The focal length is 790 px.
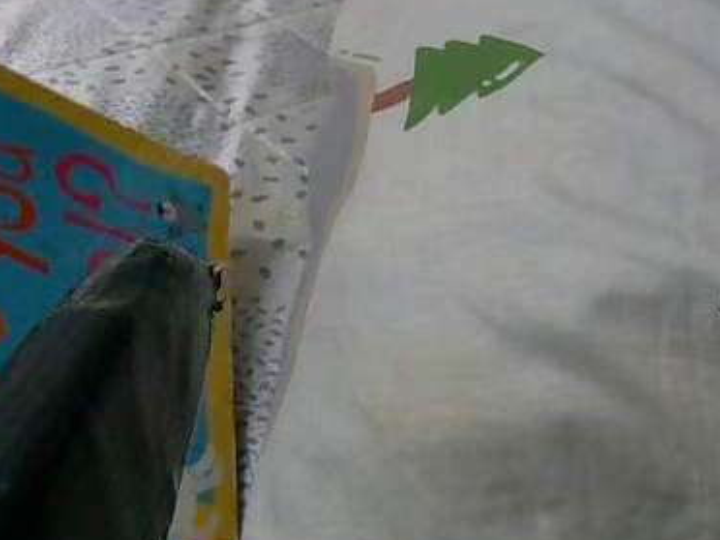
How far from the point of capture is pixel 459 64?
0.814 feet

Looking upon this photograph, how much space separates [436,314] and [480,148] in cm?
5.2

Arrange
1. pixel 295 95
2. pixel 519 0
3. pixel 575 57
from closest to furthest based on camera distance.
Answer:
1. pixel 575 57
2. pixel 519 0
3. pixel 295 95

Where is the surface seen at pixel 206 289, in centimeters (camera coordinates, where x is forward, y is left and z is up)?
(10.4, 2.0, -0.3)

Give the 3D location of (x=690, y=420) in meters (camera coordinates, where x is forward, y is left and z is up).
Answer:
(0.170, -0.072, -0.033)

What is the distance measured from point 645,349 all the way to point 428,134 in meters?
0.096

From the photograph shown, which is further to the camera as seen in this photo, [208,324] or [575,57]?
[575,57]

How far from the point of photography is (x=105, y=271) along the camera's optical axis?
9.0 cm

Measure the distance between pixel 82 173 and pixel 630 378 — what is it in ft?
0.720

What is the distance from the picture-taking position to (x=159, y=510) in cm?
8.9

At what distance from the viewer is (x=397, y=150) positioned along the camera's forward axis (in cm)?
24.0

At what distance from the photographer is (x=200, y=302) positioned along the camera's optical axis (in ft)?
0.334

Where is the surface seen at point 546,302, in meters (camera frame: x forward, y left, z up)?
(0.183, -0.044, -0.008)

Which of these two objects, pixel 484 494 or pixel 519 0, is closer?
pixel 484 494

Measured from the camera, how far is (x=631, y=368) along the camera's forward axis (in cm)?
17.3

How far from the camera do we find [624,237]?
0.182m

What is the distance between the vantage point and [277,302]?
351 mm

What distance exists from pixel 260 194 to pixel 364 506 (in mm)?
236

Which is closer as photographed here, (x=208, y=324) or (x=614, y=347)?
(x=208, y=324)

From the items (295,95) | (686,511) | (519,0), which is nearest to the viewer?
(686,511)

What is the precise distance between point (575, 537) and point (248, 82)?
37.8 cm

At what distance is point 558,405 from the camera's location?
0.586ft
